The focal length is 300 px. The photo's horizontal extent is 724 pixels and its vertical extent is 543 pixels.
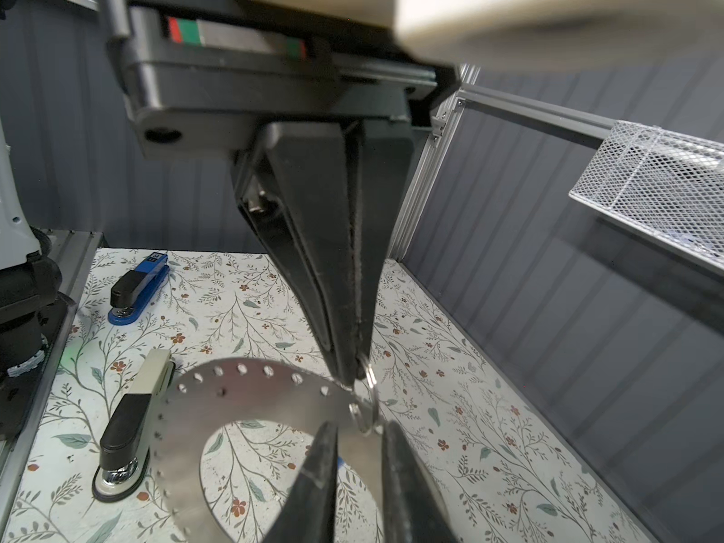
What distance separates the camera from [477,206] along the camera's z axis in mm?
741

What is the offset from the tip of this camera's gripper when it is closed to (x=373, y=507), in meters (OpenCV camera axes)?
(0.015, 0.211, 0.268)

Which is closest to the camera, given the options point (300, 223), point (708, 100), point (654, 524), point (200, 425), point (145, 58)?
point (145, 58)

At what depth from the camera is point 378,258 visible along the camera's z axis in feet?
0.323

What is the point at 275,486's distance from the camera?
13.79 inches

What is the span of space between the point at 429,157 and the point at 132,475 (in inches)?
32.07

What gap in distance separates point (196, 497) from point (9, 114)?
668 millimetres

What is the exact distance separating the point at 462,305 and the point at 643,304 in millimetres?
357

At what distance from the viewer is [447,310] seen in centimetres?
82.9

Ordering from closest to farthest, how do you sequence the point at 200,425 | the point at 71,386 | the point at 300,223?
the point at 300,223 < the point at 200,425 < the point at 71,386

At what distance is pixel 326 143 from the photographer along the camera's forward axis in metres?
0.079

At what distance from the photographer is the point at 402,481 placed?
0.070 metres

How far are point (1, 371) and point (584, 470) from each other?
0.807m

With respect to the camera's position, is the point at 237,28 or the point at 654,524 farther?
the point at 654,524

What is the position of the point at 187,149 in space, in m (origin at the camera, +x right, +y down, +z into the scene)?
(-0.045, -0.029, 0.077)

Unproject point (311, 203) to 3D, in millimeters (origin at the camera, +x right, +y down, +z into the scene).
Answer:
(-14, -17, 82)

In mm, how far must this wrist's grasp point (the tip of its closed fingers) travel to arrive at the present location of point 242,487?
325

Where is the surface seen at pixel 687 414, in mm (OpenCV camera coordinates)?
(467, 192, 443)

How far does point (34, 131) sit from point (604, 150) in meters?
0.895

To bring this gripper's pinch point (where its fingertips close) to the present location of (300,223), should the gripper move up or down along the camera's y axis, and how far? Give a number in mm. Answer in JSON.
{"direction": "up", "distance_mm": 60}

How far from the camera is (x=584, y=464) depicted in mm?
519

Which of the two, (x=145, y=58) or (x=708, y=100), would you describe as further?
(x=708, y=100)

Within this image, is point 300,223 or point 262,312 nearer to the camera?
point 300,223

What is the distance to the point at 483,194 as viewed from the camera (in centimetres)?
72.5

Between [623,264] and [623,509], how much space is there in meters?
0.356

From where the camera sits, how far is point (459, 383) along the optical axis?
58.2cm

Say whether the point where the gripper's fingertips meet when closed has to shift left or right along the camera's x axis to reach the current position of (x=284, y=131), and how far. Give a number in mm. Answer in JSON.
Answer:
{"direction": "left", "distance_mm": 18}
